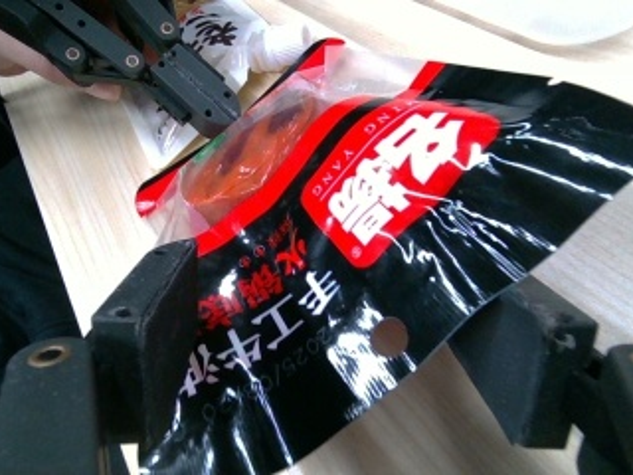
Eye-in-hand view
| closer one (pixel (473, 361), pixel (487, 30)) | Pixel (473, 361). |
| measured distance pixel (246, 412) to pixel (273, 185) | 0.06 m. |
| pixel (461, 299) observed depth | 0.07 m. |
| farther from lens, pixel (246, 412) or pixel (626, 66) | Pixel (626, 66). |
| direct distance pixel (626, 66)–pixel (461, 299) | 0.12 m. |
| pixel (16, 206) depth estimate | 0.32 m. |
